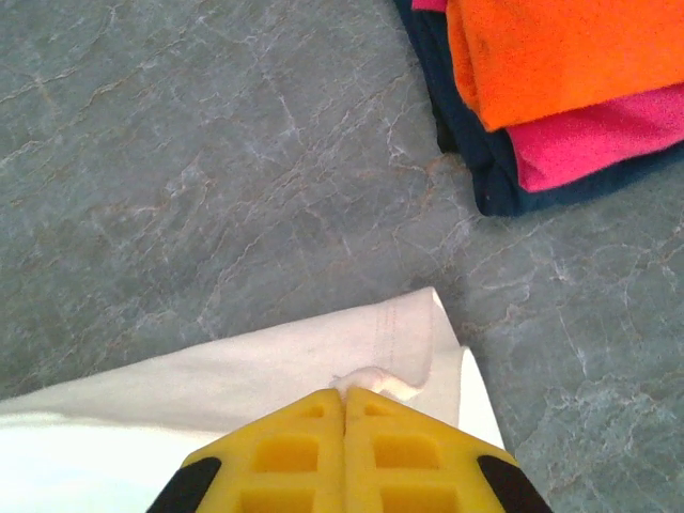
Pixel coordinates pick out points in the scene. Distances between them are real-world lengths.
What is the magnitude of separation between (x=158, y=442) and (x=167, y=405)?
0.02 metres

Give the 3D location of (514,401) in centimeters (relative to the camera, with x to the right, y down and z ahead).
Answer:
(8.1, 7.1, 19.9)

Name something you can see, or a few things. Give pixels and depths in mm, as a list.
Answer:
- orange shirt [545,53]: 127 mm

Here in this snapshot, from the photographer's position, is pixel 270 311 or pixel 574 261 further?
pixel 270 311

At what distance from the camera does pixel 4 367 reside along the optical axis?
0.860ft

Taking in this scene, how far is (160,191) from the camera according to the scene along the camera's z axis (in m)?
0.25

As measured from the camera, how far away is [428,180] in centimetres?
21.7

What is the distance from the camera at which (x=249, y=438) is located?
6.9 centimetres

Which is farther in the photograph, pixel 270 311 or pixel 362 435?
pixel 270 311

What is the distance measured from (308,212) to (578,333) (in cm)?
14.8

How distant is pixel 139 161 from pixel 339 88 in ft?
0.43

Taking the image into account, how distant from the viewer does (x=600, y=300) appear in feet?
0.64

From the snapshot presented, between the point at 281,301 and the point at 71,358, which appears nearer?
the point at 281,301

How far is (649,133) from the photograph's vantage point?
5.86 inches

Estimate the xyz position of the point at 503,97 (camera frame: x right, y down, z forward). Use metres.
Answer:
(0.052, -0.051, 0.137)

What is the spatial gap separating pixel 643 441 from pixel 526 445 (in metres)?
0.05

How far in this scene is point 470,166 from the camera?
0.608 feet

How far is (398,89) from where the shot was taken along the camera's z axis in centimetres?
22.5
